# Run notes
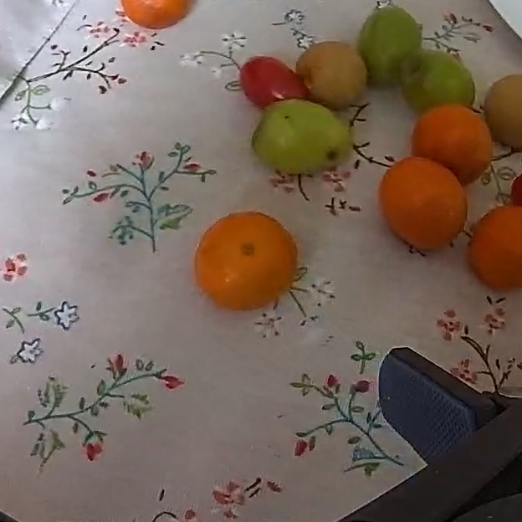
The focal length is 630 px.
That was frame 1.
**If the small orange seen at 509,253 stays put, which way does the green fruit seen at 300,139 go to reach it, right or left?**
right

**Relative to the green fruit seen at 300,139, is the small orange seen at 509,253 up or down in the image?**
down

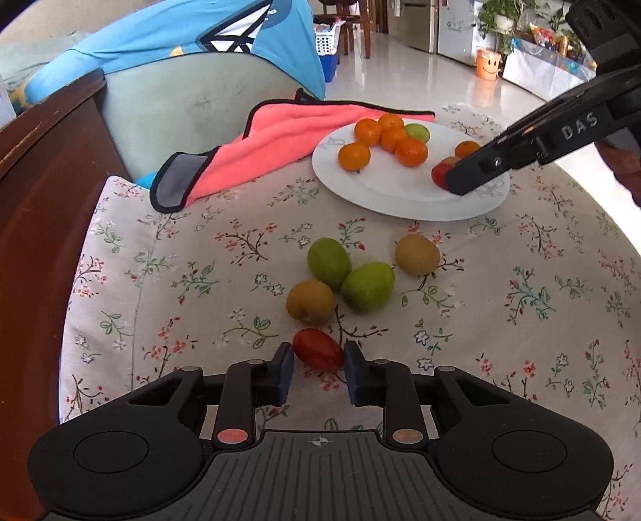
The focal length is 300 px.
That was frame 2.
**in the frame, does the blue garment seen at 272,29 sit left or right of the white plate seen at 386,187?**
left

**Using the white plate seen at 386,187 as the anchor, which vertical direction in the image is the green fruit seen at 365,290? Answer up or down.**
down

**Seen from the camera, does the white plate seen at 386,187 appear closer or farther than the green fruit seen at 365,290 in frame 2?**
farther

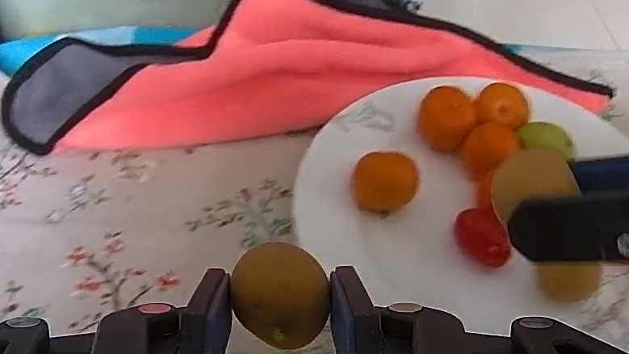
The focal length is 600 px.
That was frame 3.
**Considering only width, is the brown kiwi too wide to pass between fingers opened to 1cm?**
yes

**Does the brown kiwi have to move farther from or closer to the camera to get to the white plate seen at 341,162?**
farther

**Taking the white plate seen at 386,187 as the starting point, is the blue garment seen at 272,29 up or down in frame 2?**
up

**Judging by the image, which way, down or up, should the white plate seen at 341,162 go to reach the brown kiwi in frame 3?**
down

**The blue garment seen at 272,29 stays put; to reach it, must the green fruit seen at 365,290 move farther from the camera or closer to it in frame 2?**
farther

